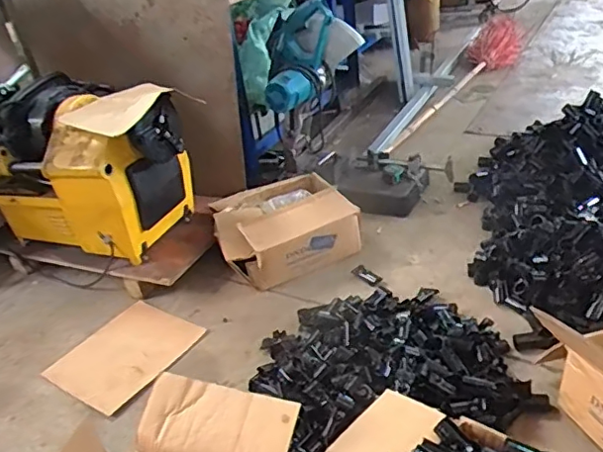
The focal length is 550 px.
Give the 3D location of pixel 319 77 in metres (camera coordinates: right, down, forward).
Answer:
(0.056, -0.466, 1.747)

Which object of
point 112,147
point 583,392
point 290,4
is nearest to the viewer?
point 583,392

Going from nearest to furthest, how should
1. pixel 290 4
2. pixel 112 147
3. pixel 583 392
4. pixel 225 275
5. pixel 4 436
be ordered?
pixel 583 392, pixel 4 436, pixel 112 147, pixel 225 275, pixel 290 4

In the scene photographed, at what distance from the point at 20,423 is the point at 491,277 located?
43.87 inches

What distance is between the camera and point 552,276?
1.212 m

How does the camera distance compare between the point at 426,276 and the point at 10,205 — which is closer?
the point at 426,276

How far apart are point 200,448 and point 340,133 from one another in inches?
69.50

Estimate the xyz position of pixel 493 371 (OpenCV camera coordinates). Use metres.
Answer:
(0.376, 0.285, 1.065)

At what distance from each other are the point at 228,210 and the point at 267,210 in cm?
16.5

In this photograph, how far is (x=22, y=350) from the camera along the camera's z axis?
139.0 cm

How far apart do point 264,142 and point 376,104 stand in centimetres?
79.2

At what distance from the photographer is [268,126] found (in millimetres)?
2044

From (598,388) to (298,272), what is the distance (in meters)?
0.770

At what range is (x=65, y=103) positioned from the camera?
1.472 meters

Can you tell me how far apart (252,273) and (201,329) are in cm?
19.8

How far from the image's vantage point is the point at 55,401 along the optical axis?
4.039ft

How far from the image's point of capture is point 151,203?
4.983 ft

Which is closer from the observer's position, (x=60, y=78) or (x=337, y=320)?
(x=337, y=320)

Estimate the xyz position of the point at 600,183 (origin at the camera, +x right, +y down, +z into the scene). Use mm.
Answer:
(838, -119, 1537)

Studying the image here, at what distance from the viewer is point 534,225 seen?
1.426 m

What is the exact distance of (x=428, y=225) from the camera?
163.2 cm

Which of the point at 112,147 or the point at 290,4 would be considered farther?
the point at 290,4

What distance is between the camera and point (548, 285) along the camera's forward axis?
121.2cm
